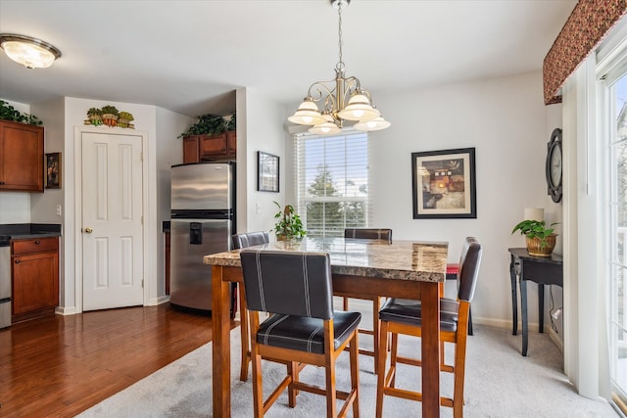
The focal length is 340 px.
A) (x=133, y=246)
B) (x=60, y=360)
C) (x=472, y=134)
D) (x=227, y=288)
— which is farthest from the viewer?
(x=133, y=246)

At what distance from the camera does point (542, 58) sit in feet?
9.40

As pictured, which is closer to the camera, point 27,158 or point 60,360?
point 60,360

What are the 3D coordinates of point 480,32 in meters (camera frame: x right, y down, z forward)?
(1.23, -1.30, 2.46)

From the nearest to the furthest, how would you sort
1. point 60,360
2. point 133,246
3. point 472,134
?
1. point 60,360
2. point 472,134
3. point 133,246

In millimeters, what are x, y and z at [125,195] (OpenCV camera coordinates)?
(-2255, -165, 4031)

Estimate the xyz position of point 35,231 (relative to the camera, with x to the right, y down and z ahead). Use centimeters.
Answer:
(-333, 27, 402)

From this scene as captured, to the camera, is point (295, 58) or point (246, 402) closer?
point (246, 402)

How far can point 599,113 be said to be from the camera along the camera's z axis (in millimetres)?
2059

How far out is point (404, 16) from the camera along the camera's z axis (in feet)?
7.36

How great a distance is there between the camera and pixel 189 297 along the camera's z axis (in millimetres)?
3801

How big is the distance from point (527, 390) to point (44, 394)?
307 centimetres

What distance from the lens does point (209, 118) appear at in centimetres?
434

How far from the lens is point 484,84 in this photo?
3.33 metres

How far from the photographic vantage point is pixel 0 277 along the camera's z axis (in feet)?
11.0

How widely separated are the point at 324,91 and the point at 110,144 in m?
2.60

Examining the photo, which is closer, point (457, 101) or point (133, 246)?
point (457, 101)

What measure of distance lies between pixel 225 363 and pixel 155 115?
343cm

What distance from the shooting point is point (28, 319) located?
11.8 ft

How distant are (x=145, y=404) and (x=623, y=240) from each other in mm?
2963

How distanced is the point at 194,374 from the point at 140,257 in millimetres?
2205

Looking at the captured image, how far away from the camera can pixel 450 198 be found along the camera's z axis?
11.3 ft

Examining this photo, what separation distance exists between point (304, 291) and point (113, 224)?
3.47 metres
